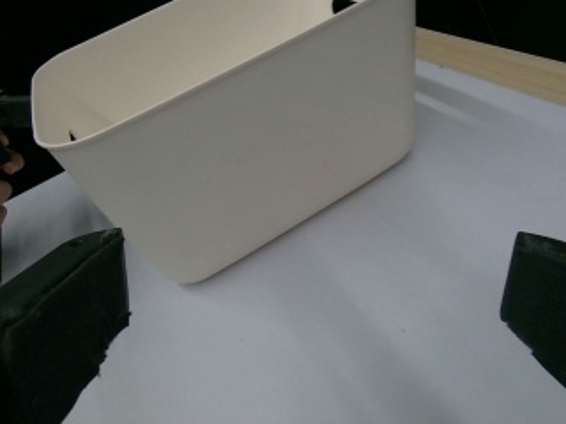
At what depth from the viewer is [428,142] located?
1.111 feet

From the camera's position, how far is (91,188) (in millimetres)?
211

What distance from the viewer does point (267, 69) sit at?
0.690 ft

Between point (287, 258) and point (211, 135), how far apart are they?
0.388ft

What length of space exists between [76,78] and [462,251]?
0.329 m

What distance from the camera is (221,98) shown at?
0.207 meters

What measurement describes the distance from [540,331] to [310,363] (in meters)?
0.179

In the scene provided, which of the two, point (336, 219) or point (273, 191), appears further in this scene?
point (336, 219)

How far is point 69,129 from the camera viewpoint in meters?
0.297

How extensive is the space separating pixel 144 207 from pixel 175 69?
0.191 m

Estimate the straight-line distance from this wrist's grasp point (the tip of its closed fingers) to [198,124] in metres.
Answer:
0.123

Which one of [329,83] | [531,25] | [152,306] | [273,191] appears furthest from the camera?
[531,25]

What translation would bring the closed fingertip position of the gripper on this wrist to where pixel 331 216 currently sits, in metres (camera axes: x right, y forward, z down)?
(0.032, 0.198, -0.003)

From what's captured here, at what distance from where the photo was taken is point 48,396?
0.055 metres

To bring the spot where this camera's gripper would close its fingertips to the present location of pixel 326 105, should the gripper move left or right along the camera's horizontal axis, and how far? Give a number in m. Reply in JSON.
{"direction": "right", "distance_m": 0.021}

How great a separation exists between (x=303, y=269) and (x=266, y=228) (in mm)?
40

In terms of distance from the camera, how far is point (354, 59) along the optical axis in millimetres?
237

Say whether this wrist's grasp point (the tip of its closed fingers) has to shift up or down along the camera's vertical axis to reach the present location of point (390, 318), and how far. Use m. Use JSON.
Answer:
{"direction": "down", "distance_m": 0.060}

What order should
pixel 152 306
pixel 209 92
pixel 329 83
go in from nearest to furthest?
pixel 209 92 < pixel 329 83 < pixel 152 306

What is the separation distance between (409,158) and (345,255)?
112 mm

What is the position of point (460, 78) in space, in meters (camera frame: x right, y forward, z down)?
(0.180, 0.392, -0.136)

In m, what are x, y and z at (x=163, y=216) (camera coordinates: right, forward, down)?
(-0.074, 0.237, 0.003)

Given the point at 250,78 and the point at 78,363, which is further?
the point at 250,78

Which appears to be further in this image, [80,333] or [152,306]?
[152,306]

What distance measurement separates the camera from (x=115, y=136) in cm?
19.2

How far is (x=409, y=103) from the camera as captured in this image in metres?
0.286

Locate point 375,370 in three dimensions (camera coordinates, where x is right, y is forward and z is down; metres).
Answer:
(0.053, 0.220, 0.090)
